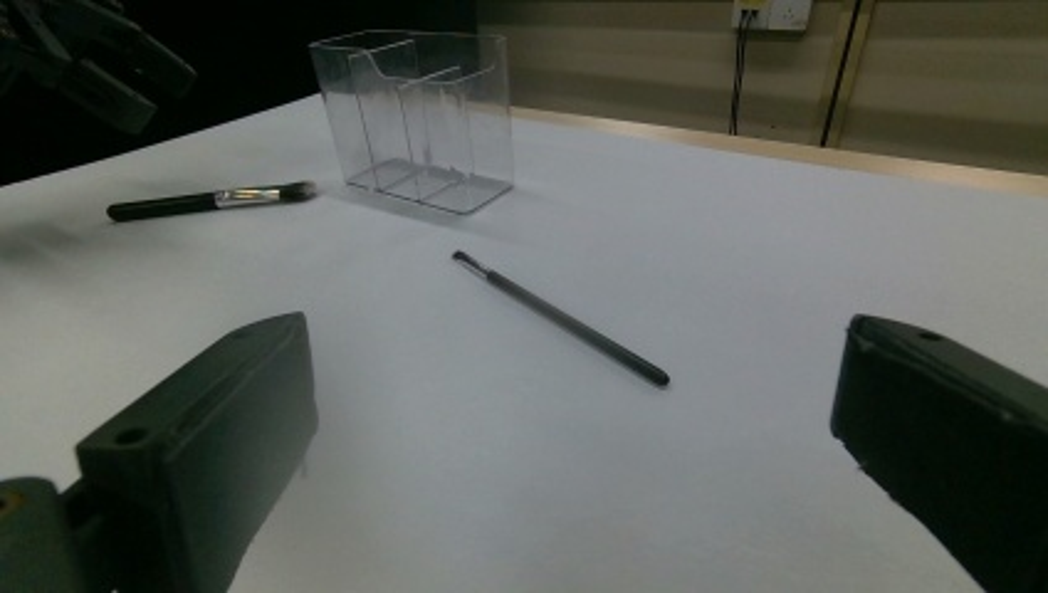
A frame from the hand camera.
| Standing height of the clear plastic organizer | 9.6 centimeters |
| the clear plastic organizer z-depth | 33.0 centimeters |
